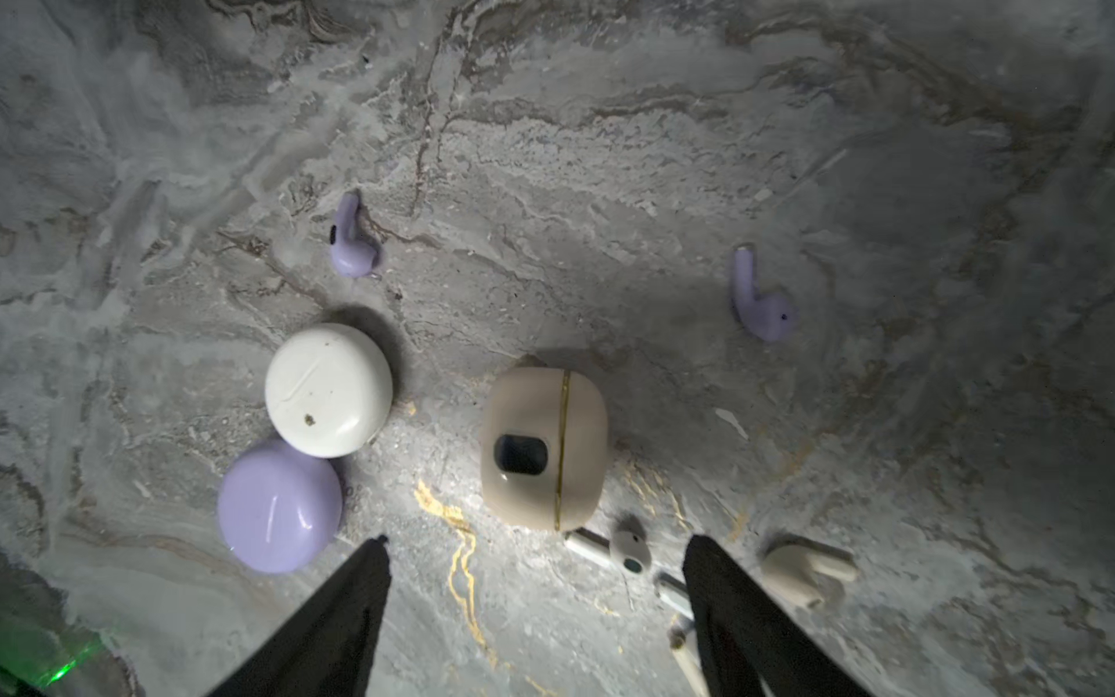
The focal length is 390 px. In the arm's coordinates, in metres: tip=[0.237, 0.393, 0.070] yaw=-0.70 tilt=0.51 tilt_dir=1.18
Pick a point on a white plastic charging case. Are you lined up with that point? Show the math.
White plastic charging case: at (327, 390)
Spot straight below the gripper: (550, 501)
Gap right in the picture: about -0.087 m
Gap up in the picture: about 0.033 m
Picture right, in the arm's axes = (cos(yaw), sin(yaw)) = (cos(-0.70), sin(-0.70)) = (0.765, -0.644)
Picture up, in the arm's axes = (-sin(yaw), cos(yaw)) = (0.644, 0.765)
Move = gap right * picture right + gap up * picture up = -0.087 * (0.765, -0.644) + 0.033 * (0.644, 0.765) = (-0.045, 0.081) m
Target = tip + move = (0.237, 0.393) + (-0.045, 0.081) = (0.192, 0.474) m
Distance to move = sqrt((-0.045)^2 + 0.081^2) = 0.093 m
Lined up (within 0.02 m)? 0.093 >= 0.02, so no
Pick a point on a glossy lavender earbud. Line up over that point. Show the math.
Glossy lavender earbud: at (350, 250)
Spot straight below the gripper: (550, 501)
Gap right in the picture: about -0.081 m
Gap up in the picture: about 0.084 m
Picture right, in the arm's axes = (cos(yaw), sin(yaw)) = (cos(-0.70), sin(-0.70)) = (0.765, -0.644)
Picture up, in the arm's axes = (-sin(yaw), cos(yaw)) = (0.644, 0.765)
Move = gap right * picture right + gap up * picture up = -0.081 * (0.765, -0.644) + 0.084 * (0.644, 0.765) = (-0.008, 0.116) m
Target = tip + move = (0.237, 0.393) + (-0.008, 0.116) = (0.229, 0.509) m
Distance to move = sqrt((-0.008)^2 + 0.116^2) = 0.116 m
Lined up before moving (within 0.02 m)? 0.116 >= 0.02, so no
